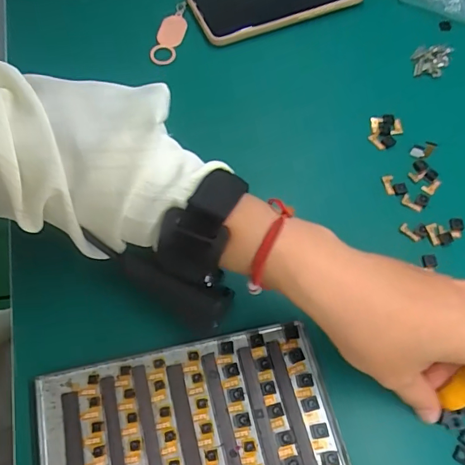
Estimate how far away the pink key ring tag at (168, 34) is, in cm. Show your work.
Edge pixels: (184, 2), (157, 65)
Actual size ≈ 6.4 cm
Size in pixels = √((184 − 157)² + (65 − 2)²) = 69 px
Focal length ≈ 440 px
Depth = focal length × actual size ÷ size in pixels = 440 × 6.4 ÷ 69 = 40.8 cm
